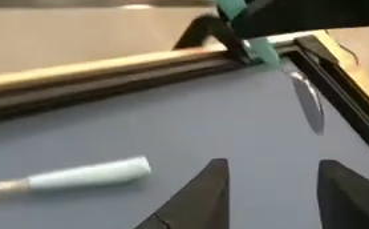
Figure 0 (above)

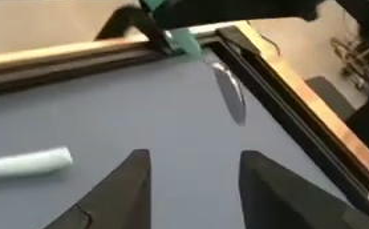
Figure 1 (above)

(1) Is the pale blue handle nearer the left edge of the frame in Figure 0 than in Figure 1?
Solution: no
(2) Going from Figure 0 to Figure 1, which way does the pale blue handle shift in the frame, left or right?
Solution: left
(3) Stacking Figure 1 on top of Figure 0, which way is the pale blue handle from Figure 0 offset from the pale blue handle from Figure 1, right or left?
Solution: right
